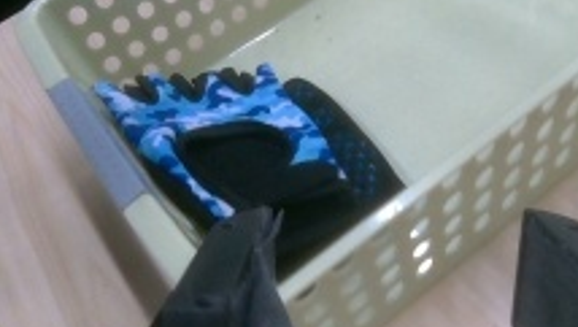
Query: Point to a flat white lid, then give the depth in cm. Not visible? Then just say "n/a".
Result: n/a
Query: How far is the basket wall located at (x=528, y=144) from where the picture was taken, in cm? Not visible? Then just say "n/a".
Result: About 20.3 cm.
